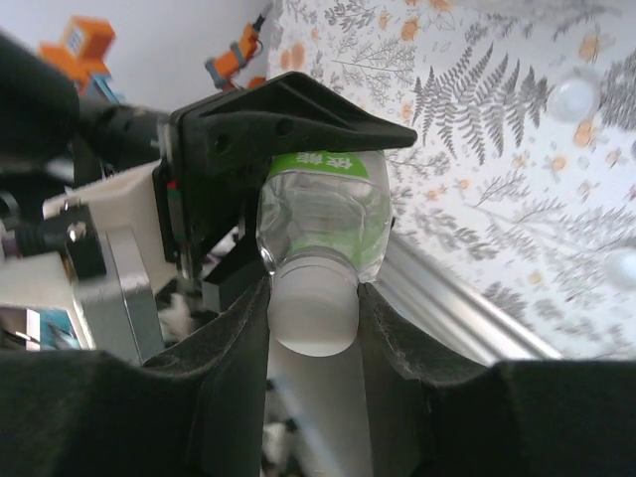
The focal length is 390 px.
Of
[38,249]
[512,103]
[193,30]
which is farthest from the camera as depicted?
[193,30]

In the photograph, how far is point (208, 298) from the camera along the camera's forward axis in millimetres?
191

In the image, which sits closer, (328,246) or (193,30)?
(328,246)

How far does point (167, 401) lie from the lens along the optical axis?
49 millimetres

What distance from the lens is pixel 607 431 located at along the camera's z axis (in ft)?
0.100

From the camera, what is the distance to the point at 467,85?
1.170 ft

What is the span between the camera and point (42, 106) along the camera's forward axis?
171 mm

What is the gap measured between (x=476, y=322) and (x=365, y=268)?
0.865ft

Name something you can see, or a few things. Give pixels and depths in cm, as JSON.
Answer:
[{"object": "whitish cap", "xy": [311, 313], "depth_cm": 12.9}]

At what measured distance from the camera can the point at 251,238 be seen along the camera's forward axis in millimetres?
209

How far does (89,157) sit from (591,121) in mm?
324

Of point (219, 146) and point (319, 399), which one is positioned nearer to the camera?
point (219, 146)

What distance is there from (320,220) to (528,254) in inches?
9.60

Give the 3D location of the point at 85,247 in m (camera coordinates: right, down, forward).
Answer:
(-0.072, 0.003, 0.120)

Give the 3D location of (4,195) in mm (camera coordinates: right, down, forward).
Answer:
(-170, -22, 208)

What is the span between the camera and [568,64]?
0.283 meters

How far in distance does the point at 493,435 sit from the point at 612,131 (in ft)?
1.002

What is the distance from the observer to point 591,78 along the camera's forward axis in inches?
10.71
